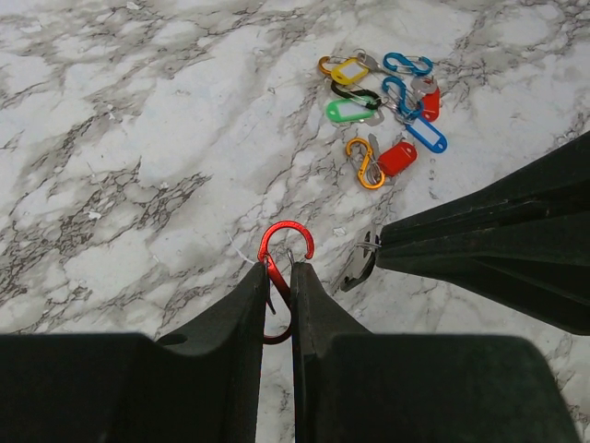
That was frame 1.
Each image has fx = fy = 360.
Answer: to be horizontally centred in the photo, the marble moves right.
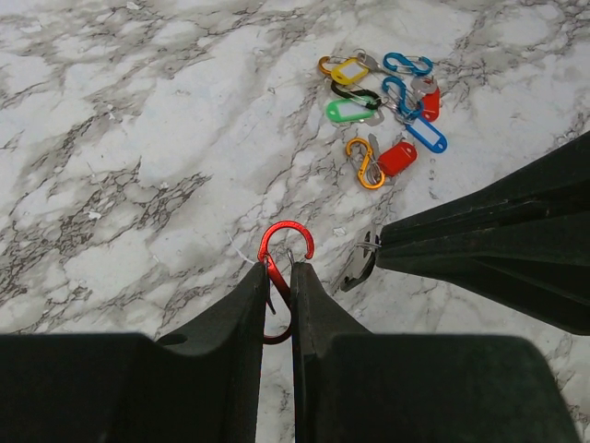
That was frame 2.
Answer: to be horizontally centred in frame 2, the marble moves right.
